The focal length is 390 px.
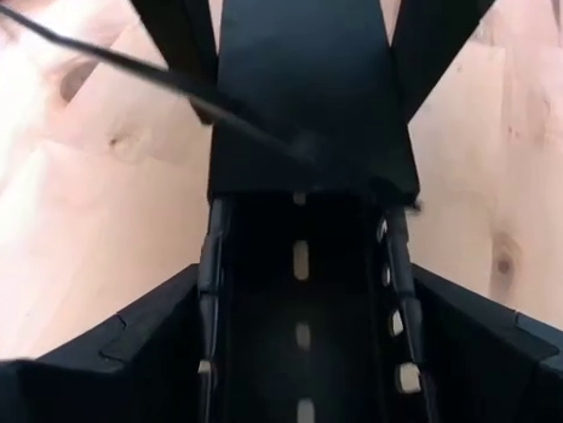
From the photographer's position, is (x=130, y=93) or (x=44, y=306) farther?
(x=130, y=93)

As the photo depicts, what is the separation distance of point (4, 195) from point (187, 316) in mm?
108

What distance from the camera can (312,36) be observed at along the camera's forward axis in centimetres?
12.0

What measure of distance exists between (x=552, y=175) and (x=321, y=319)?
0.366 feet

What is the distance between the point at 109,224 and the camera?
138 mm

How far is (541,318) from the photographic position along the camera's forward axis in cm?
12.6

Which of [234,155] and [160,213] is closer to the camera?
[234,155]

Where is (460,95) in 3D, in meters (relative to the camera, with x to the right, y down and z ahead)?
(0.077, -0.050, 0.170)

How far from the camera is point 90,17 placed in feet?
0.626

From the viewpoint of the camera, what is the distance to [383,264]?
0.327 ft

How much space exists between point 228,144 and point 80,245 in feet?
0.231

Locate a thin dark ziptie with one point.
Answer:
[148,75]

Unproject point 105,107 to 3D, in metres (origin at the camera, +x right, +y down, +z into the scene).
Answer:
(-0.074, -0.044, 0.164)

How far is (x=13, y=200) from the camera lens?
0.142 metres

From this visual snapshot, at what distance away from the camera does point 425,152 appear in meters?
0.156

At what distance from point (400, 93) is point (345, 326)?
0.066 metres

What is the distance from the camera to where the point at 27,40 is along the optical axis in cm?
18.2

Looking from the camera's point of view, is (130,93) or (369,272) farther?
(130,93)
